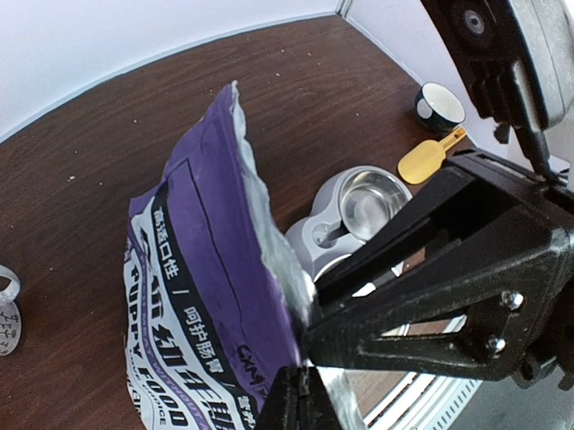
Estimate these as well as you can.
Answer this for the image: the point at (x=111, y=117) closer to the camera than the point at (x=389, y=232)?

No.

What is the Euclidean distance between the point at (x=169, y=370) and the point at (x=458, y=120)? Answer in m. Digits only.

0.627

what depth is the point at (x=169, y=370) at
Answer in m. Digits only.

0.165

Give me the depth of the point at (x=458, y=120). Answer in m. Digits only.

0.528

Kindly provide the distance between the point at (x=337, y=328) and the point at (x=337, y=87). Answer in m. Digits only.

0.574

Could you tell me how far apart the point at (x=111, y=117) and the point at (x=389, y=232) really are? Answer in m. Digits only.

0.507

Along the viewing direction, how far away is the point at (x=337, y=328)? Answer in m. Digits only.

0.083

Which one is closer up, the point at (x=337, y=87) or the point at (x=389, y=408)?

point at (x=389, y=408)

